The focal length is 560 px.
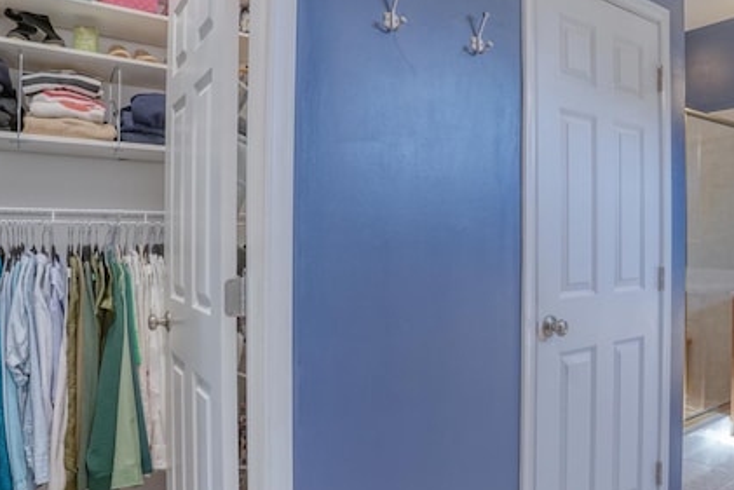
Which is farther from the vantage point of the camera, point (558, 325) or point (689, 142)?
point (689, 142)

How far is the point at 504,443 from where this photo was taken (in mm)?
1677

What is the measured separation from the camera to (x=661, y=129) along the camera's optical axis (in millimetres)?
2107

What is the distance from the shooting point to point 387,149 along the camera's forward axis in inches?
57.0

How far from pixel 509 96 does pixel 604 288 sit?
77cm

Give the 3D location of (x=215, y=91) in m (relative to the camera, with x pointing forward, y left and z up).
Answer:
(1.43, 0.37, 0.38)

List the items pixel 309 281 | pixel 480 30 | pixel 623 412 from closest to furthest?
pixel 309 281 < pixel 480 30 < pixel 623 412

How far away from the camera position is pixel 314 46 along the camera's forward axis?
134cm

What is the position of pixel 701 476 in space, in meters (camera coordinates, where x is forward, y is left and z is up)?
(2.69, -1.72, -1.19)

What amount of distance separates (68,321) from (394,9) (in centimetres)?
152

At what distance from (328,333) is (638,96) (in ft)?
5.03

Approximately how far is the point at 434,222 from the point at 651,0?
1.41m

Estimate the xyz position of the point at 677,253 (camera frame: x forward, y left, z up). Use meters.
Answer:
(2.22, -1.31, -0.04)

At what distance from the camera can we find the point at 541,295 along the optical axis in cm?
174

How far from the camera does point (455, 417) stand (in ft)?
5.19

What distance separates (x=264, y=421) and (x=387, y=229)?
547mm

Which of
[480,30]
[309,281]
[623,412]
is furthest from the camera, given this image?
[623,412]

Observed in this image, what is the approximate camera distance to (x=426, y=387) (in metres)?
1.53

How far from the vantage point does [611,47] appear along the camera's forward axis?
195 centimetres

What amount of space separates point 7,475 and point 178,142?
119cm

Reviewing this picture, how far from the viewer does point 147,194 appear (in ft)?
8.43

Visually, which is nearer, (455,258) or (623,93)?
(455,258)

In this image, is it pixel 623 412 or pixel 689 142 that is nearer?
pixel 623 412
